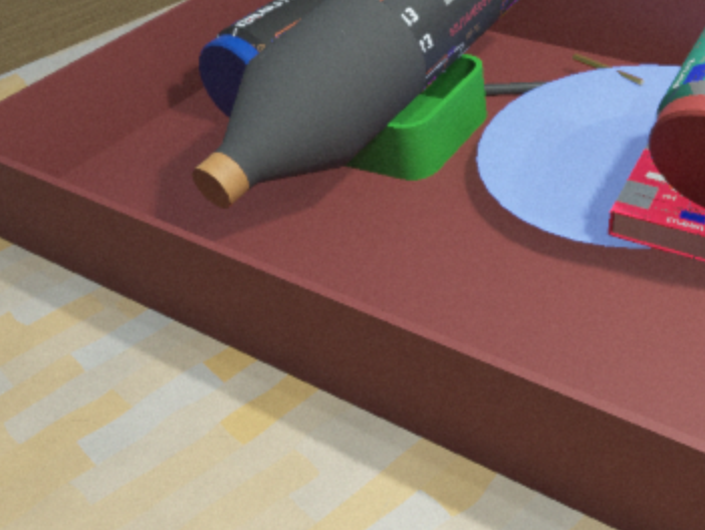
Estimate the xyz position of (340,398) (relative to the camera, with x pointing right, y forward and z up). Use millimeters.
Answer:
(-6, 559, -71)

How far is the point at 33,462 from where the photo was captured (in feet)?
1.84

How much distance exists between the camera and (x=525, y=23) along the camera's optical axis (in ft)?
2.75

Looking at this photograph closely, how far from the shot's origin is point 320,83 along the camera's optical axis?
24.36 inches

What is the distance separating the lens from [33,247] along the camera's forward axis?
0.71 meters

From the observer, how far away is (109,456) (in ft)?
1.82

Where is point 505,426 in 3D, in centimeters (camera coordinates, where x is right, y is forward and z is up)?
(7.0, 47.5, -7.4)

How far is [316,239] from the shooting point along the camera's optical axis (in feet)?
2.20

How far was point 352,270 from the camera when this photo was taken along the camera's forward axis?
0.64 meters

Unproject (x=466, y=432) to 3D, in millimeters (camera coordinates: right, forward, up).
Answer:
(55, 498, -81)

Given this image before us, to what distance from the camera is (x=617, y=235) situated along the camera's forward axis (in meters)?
0.58

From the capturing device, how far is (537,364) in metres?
0.55
